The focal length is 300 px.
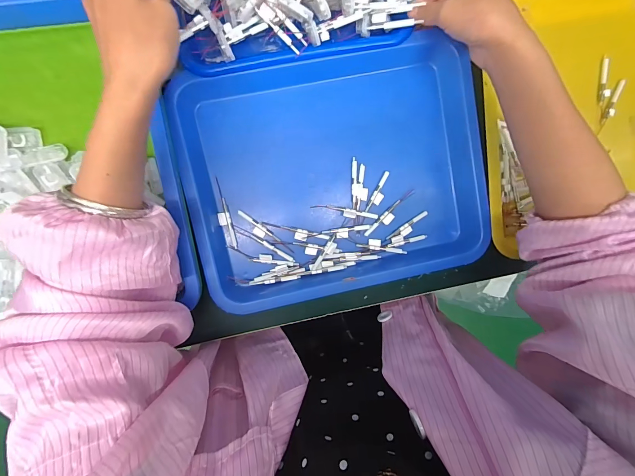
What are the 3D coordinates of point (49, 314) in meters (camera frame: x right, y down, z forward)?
(-0.185, 0.053, 0.211)

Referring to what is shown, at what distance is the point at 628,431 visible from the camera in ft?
0.601

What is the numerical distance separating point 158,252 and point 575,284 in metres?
0.350

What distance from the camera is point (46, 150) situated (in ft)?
1.012

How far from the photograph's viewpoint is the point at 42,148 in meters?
0.308

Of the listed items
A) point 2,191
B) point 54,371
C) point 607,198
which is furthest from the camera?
point 2,191

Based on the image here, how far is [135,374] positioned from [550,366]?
1.080 feet

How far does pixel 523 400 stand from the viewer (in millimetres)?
228

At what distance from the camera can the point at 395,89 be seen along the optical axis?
370 mm

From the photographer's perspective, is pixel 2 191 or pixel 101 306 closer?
pixel 101 306

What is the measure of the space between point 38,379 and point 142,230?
112 mm

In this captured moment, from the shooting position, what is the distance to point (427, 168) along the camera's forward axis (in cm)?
38.0

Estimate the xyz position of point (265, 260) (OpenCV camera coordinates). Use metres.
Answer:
(-0.061, 0.027, 0.359)

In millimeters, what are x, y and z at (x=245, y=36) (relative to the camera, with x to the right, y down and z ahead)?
(-72, -200, 302)

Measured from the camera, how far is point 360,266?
36.9cm

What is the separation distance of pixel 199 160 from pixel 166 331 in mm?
185

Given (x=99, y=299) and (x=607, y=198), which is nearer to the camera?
(x=99, y=299)

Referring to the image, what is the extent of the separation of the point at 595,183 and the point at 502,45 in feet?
0.459

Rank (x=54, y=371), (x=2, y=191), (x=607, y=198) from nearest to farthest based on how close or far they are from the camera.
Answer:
(x=54, y=371)
(x=607, y=198)
(x=2, y=191)

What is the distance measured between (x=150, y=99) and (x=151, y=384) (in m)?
0.221

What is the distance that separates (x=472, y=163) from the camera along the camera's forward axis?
352 mm

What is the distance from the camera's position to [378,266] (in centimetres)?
36.6

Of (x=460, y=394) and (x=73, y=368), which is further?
(x=460, y=394)
